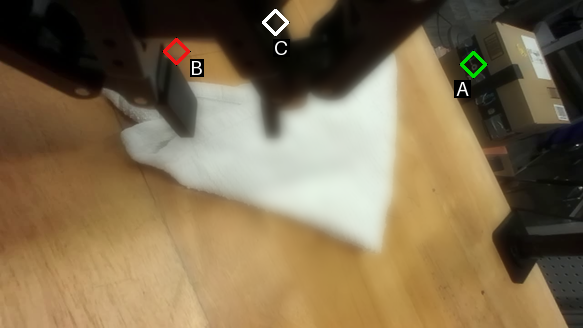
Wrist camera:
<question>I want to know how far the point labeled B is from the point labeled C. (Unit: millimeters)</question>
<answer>about 208 mm</answer>
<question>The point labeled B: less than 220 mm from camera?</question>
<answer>no</answer>
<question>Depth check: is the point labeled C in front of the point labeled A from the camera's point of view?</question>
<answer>yes</answer>
